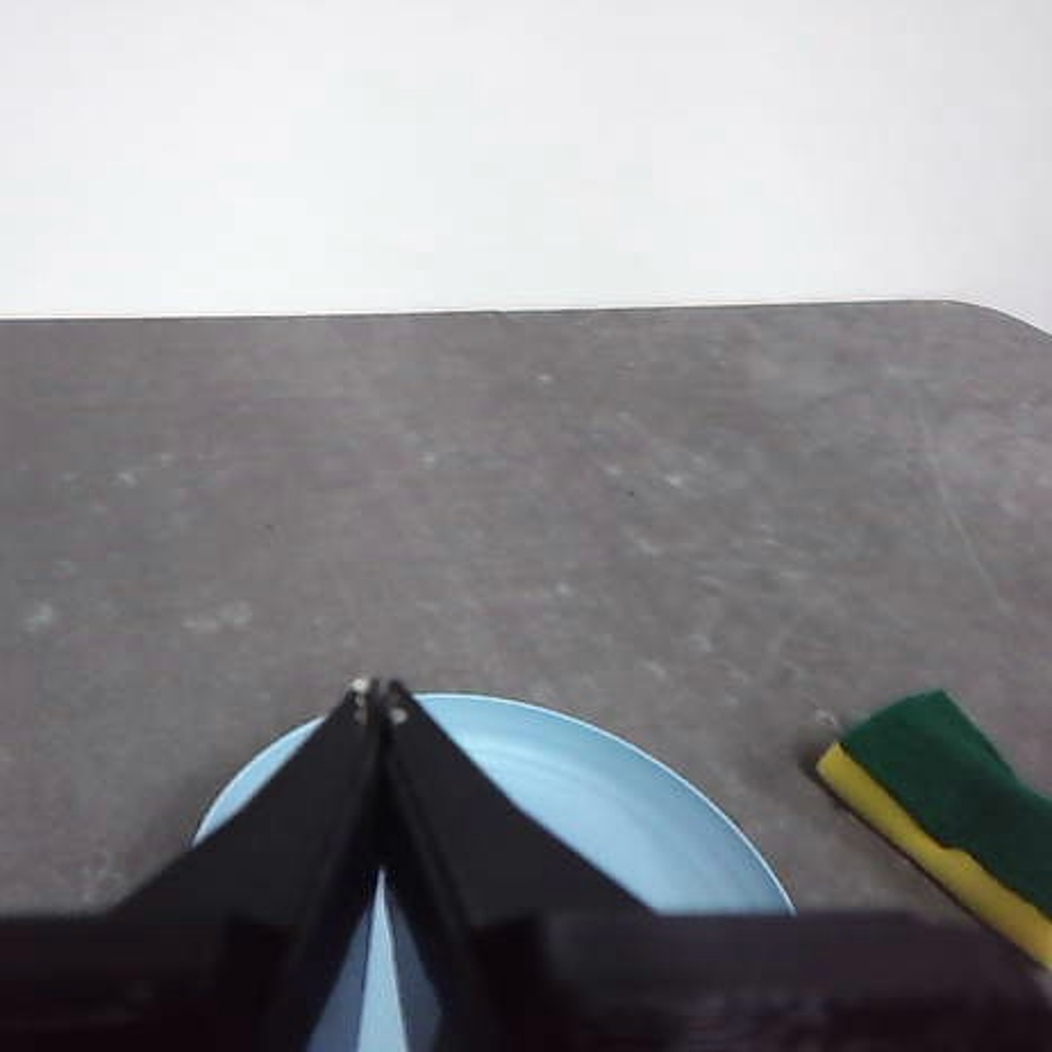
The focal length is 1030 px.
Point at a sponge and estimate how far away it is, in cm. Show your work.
Position in the image: (919, 773)
Opposite edges: (935, 876), (1019, 781)
Apparent size = √((1019 − 935)² + (876 − 781)²) = 127 px
Physical size ≈ 4.7 cm
Depth = focal length × physical size ÷ apparent size = 1030 × 4.7 ÷ 127 = 38.1 cm
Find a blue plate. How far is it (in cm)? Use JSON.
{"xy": [625, 812], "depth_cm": 39.1}
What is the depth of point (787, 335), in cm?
91.8
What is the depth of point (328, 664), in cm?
45.5
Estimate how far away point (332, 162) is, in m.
0.745
